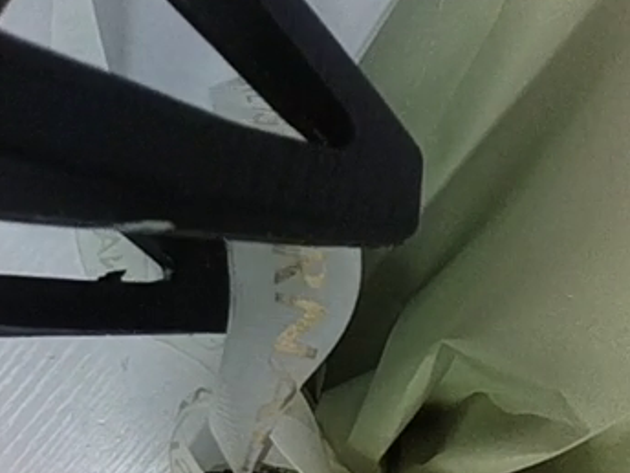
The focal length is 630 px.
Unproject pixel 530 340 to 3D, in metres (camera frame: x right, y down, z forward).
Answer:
(0.043, 0.021, 0.120)

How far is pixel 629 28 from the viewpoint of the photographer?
0.144 metres

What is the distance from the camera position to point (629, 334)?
110mm

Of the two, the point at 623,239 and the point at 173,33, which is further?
the point at 173,33

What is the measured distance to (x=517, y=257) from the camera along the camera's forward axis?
132 mm

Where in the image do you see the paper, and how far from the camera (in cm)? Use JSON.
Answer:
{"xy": [583, 198], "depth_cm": 12.5}

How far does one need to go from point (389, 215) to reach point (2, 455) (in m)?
0.190

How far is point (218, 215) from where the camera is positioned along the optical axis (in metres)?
0.068

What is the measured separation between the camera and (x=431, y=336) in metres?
0.137

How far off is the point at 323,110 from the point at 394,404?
80 mm

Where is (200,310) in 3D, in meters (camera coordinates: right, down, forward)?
(-0.021, 0.014, 0.116)

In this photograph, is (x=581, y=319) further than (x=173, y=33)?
No

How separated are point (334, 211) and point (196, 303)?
0.046m

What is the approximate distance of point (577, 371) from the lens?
0.373ft

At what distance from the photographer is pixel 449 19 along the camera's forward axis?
18.8 cm

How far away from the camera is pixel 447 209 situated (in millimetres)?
192

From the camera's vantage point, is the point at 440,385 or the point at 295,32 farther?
the point at 440,385
